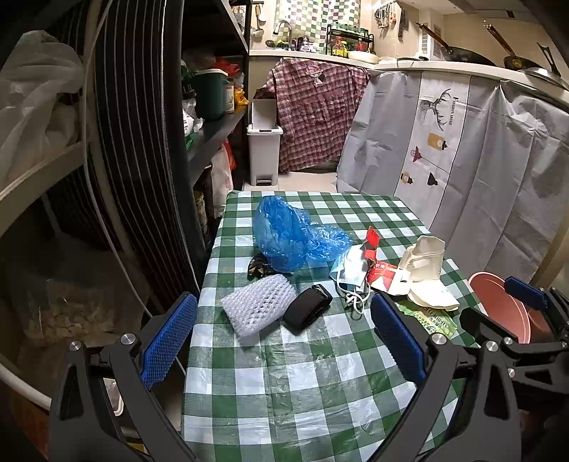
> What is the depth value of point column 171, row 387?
About 36.8 centimeters
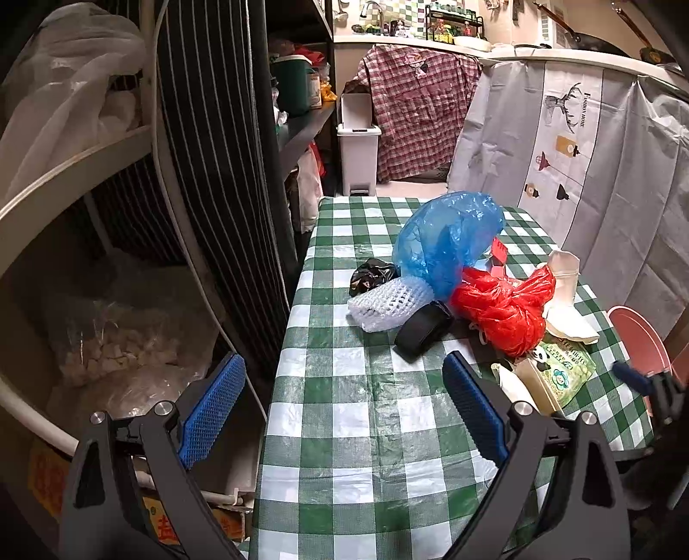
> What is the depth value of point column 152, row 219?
About 26.6 centimeters
